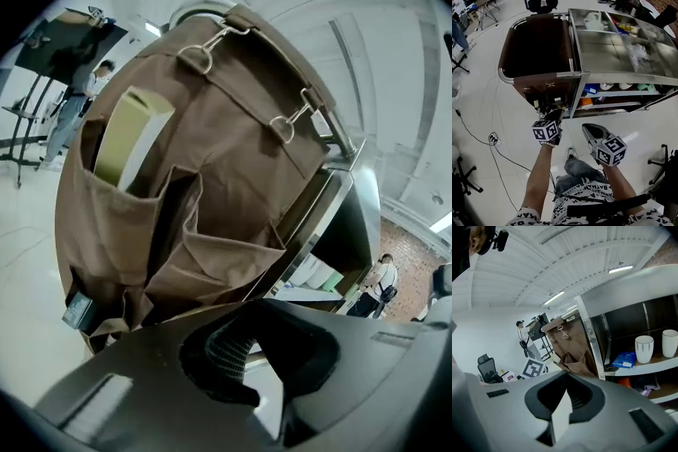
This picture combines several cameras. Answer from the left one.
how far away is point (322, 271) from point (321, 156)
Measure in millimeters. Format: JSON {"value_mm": 363}
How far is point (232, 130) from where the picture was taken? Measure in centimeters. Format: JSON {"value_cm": 10.0}
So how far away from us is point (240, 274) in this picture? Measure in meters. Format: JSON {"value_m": 0.116}
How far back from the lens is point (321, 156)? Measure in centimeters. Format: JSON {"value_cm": 13.1}
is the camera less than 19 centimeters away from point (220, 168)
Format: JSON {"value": true}
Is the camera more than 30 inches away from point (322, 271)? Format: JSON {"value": false}
